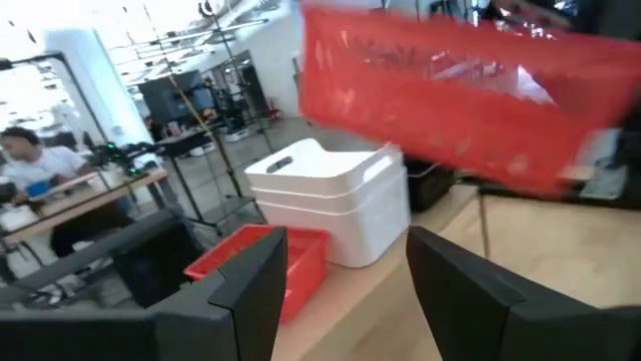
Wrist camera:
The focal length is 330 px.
Q1. fingers to the white basket at pixel (366, 229) how far
Report lengths in mm.
A1. 278 millimeters

